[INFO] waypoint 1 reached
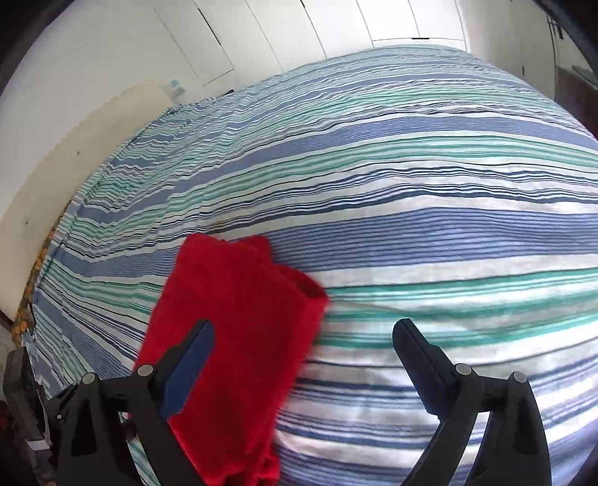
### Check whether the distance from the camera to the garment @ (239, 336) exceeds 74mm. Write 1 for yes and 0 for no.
1

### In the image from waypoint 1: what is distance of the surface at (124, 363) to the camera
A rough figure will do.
219mm

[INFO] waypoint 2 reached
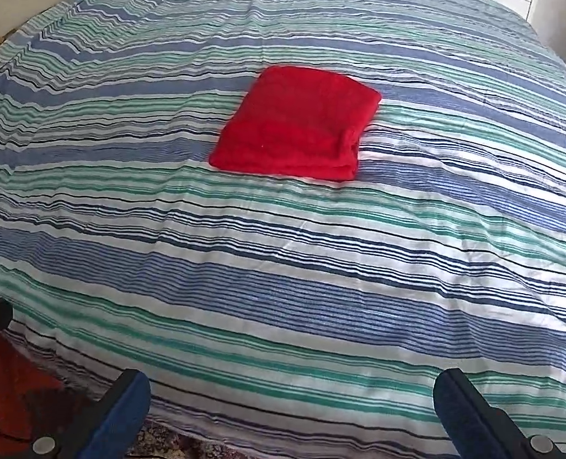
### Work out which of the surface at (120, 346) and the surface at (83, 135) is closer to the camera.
The surface at (120, 346)

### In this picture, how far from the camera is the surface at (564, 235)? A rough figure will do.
306mm

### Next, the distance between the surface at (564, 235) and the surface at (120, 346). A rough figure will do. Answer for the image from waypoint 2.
491mm

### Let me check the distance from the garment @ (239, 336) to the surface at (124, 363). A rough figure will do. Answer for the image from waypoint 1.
225mm

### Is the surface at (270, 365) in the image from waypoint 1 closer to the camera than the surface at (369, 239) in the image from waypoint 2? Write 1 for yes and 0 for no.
1

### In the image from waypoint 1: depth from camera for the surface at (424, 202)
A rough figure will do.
179mm

